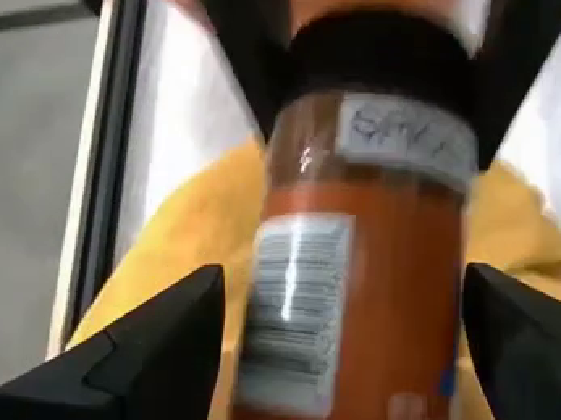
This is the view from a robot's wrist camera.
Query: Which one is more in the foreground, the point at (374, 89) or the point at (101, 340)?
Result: the point at (101, 340)
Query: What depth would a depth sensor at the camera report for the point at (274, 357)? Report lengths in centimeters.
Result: Looks like 9.1 centimetres.
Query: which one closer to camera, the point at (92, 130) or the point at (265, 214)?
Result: The point at (265, 214) is closer.
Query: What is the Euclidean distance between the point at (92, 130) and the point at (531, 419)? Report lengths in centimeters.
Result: Straight line: 36.9 centimetres.
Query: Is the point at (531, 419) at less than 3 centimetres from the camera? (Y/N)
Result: N
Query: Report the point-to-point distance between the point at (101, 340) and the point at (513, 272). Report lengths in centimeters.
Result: The distance is about 23.5 centimetres.
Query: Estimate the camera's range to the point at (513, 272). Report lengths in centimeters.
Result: Roughly 26.0 centimetres from the viewpoint.
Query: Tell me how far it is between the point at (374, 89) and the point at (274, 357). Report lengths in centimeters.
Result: It's about 5.3 centimetres.
